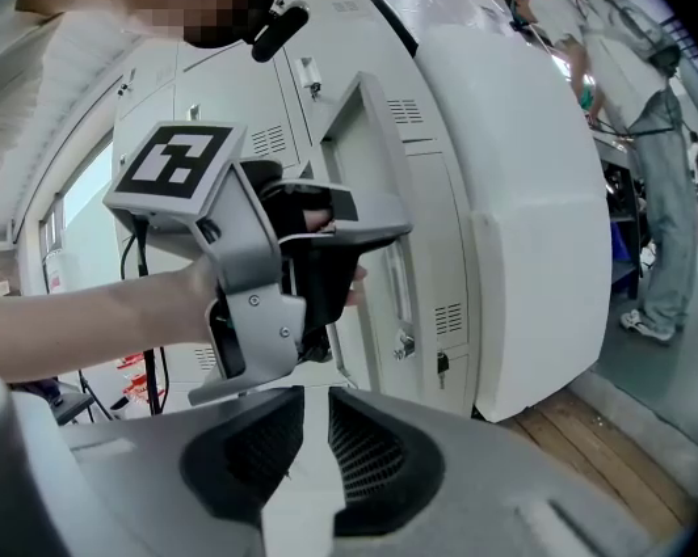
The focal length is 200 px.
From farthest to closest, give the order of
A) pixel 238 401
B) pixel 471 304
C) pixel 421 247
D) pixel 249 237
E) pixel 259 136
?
pixel 471 304 > pixel 259 136 > pixel 421 247 > pixel 249 237 > pixel 238 401

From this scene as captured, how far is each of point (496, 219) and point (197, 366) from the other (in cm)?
76.9

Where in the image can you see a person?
[650, 156]

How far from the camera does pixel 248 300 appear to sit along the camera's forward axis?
0.341 feet

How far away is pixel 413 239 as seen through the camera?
0.511 ft

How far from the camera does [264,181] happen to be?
10.9cm

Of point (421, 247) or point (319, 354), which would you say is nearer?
point (421, 247)

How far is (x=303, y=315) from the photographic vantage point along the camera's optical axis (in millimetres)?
122

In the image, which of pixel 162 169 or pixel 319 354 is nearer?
pixel 162 169

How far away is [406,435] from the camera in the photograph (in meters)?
0.046

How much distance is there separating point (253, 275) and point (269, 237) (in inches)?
0.90

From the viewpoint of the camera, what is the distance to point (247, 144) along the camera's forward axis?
1.118ft

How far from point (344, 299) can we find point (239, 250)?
0.096 meters

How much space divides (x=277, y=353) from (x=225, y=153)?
0.124m

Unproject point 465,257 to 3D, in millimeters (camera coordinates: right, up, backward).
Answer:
(244, 46, -397)

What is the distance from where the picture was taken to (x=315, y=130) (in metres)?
0.341

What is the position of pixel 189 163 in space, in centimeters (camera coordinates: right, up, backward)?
(-8.9, 6.9, -8.4)

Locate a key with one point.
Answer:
(442, 358)

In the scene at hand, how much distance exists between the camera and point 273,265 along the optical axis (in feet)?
0.335
